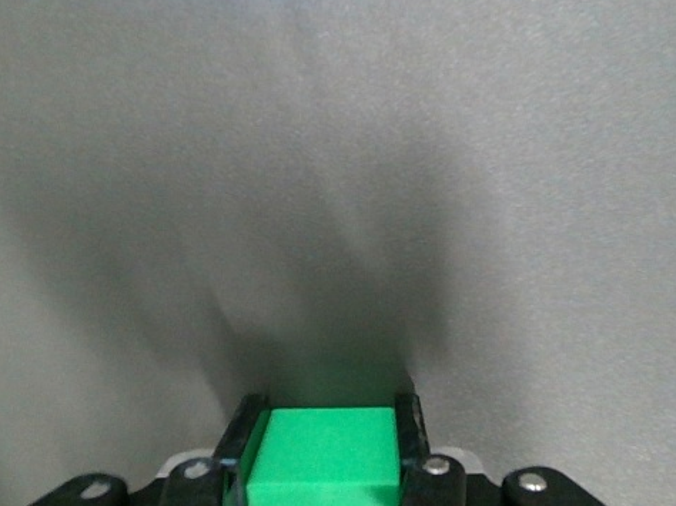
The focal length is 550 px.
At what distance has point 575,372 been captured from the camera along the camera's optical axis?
0.151 metres

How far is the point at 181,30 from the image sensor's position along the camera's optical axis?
14.0 centimetres

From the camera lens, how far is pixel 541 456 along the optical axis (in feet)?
0.517

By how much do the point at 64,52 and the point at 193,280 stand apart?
0.220 feet

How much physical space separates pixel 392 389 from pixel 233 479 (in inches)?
2.03

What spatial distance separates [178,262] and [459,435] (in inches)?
3.66

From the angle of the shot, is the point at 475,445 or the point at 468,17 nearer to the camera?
the point at 468,17

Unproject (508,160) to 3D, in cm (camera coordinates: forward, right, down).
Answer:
(14.0, 4.4, -2.4)

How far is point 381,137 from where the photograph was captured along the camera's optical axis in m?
0.141

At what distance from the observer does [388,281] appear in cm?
15.0

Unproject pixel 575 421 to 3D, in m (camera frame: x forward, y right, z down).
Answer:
(0.154, 0.068, 0.048)

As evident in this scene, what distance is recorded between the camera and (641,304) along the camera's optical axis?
0.145 meters

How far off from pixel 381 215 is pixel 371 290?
2.1 centimetres

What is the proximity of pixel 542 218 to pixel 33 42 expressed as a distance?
139 millimetres

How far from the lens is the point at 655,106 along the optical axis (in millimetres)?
134

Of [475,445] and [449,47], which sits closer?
[449,47]

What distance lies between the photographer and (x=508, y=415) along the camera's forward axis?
0.510ft

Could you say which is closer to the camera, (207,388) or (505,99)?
(505,99)

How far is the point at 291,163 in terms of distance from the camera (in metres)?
0.145

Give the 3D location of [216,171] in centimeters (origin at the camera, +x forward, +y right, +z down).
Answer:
(14.7, -3.2, -2.1)

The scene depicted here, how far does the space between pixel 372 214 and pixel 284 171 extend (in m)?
0.026
